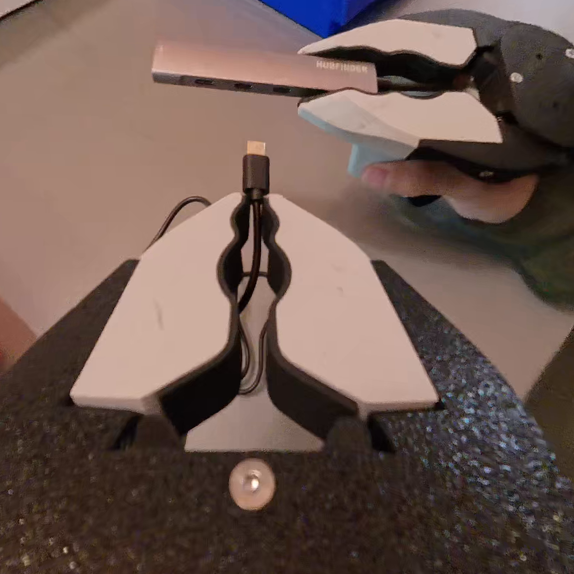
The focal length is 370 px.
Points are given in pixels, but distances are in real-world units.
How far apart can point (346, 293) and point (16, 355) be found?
249 mm

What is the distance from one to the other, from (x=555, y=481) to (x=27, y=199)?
33.7 centimetres

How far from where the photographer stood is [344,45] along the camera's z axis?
0.164 meters

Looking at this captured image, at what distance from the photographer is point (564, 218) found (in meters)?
0.221

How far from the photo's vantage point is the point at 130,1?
0.340m

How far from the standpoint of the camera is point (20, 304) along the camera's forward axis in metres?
0.249

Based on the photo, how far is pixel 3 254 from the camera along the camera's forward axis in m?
0.258

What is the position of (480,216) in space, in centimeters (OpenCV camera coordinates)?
(11.4, -4.5, 22.9)

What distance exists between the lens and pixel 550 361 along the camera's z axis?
26.4 cm

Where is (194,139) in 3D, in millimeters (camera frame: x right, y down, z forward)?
(-81, -128, 296)

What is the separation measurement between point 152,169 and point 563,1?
45.1 centimetres

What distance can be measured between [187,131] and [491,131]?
0.230m

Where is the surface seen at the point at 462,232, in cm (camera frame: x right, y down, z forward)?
(12.9, -4.4, 28.7)

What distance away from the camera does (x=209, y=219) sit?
10.6 centimetres

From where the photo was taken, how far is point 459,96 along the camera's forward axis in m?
0.170

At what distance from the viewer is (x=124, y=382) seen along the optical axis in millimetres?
67

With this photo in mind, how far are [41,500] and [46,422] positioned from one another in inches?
0.55
